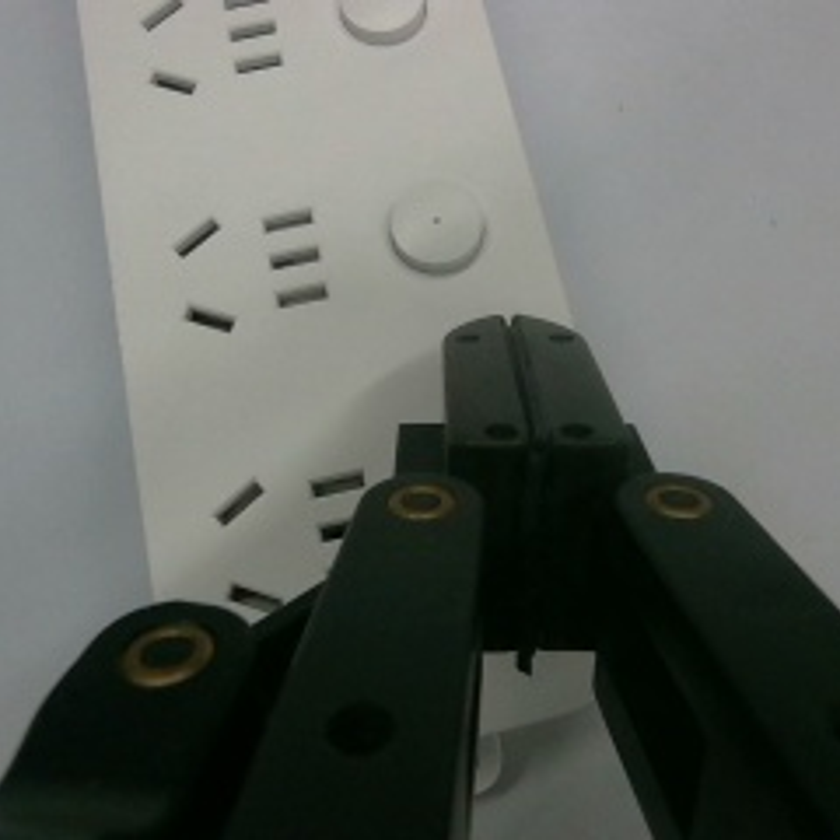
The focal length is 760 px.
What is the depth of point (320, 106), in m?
0.128
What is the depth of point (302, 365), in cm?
11.8
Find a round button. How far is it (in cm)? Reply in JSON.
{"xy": [435, 218], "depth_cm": 12.1}
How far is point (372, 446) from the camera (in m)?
0.114
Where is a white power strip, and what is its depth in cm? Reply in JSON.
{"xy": [323, 215], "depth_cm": 12.3}
